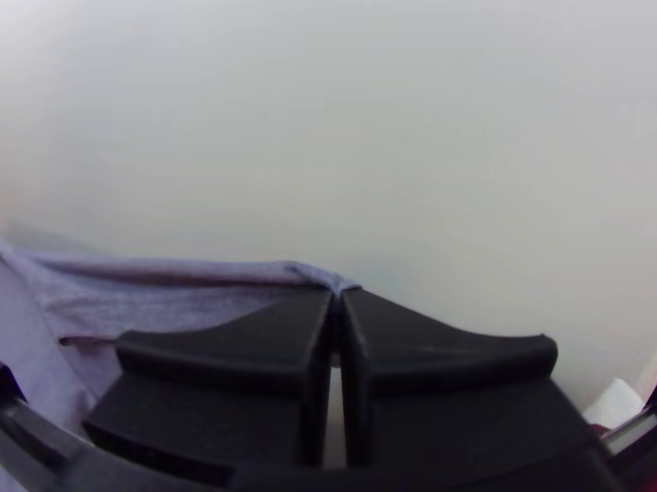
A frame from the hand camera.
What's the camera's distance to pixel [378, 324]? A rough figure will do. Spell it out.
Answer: Six centimetres
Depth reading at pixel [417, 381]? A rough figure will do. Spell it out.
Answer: Four centimetres
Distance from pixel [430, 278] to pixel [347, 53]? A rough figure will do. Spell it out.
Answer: Twenty-three centimetres
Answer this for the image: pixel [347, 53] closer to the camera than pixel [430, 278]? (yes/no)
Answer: Yes
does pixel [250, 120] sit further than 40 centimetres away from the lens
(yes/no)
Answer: No
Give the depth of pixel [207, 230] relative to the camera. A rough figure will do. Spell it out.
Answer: Thirty-one centimetres
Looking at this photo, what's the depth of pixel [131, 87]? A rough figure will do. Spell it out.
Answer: Twenty-six centimetres
